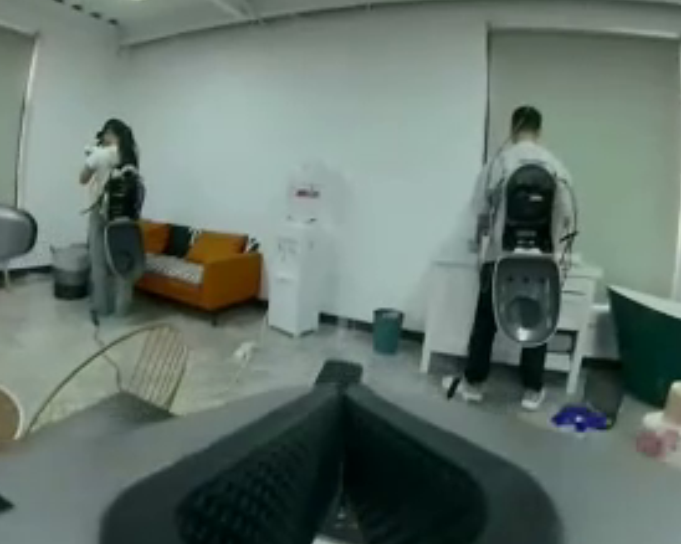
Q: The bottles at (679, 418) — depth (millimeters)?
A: 264mm
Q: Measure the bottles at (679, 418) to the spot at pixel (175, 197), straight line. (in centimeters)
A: 396.8cm
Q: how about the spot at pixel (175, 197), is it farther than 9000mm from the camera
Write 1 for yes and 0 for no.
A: 0
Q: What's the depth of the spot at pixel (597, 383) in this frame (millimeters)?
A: 2102mm
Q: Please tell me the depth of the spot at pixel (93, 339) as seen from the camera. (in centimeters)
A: 232.5cm
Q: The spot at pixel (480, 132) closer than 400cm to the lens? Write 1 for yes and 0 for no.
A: 1
